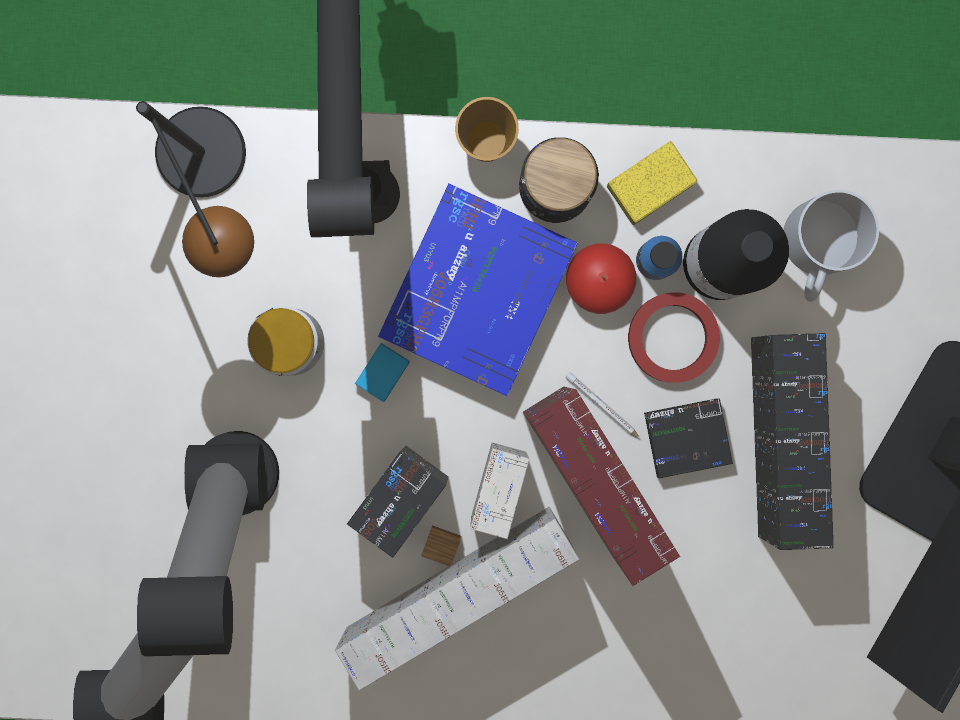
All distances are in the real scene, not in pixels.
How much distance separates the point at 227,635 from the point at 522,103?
59.03 inches

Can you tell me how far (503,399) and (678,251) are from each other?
0.896 ft

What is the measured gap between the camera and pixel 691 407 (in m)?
2.219

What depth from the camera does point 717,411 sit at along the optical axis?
2219 mm

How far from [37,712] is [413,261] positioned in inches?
27.30

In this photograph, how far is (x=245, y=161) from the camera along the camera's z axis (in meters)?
2.250

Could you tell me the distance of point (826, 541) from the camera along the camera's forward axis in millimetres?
2081

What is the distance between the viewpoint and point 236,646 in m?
2.248

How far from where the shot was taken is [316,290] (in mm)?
2250

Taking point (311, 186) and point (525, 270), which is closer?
point (311, 186)

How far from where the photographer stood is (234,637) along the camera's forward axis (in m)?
2.248

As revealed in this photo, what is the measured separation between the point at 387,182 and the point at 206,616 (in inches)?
22.00

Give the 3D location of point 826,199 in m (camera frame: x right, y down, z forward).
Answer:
(0.404, -0.187, 2.224)

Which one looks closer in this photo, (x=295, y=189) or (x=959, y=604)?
(x=959, y=604)

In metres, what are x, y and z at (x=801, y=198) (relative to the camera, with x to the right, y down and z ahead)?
(0.379, -0.190, 2.249)

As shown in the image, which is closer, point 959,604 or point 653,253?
point 959,604

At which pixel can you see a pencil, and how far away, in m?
[602, 404], 2.240 m

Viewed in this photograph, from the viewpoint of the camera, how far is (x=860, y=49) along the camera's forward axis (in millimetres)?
3123
